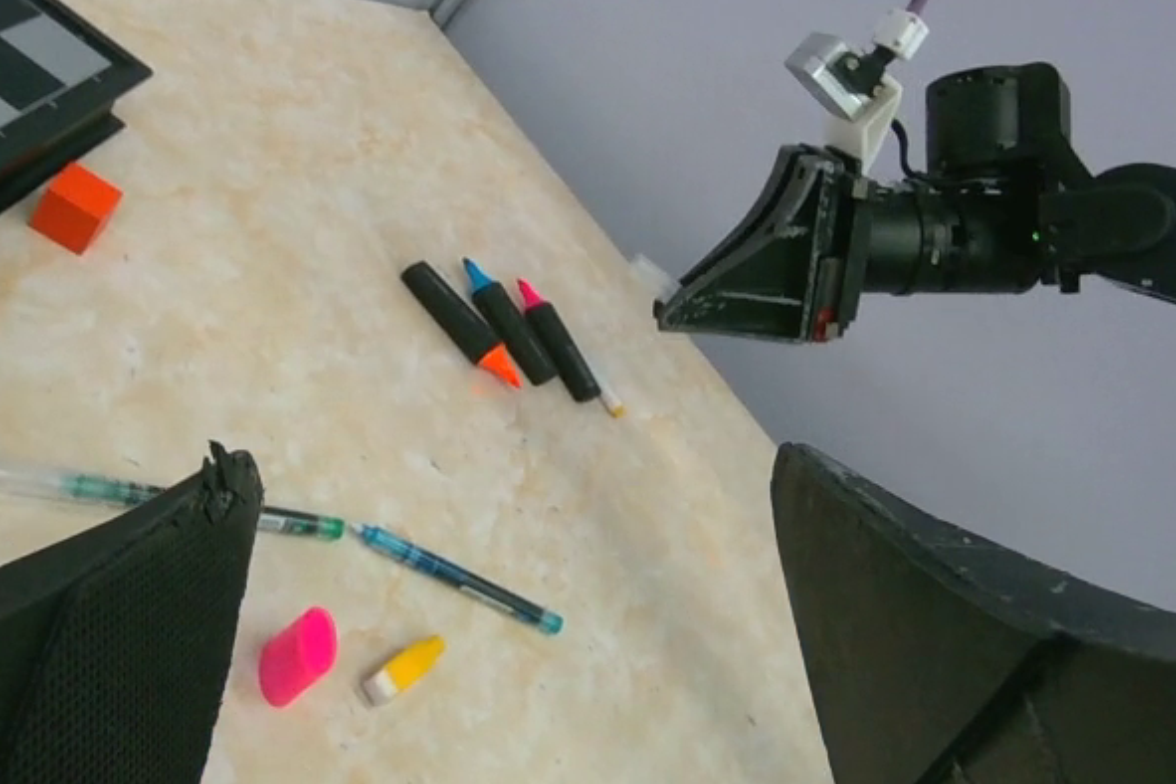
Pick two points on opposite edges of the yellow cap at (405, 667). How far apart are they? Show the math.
Real size ≈ 4.0 cm
Opposite edges: (369, 698), (441, 638)
Size in pixels = √((441 − 369)² + (698 − 638)²) = 94 px
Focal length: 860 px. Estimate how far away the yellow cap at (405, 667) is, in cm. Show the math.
Depth = focal length × real size ÷ size in pixels = 860 × 4.0 ÷ 94 = 36.6 cm
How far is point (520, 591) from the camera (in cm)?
43.5
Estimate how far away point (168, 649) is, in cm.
10.9
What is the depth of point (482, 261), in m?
0.610
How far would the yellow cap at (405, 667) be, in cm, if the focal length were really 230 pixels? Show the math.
Depth = focal length × real size ÷ size in pixels = 230 × 4.0 ÷ 94 = 9.8 cm
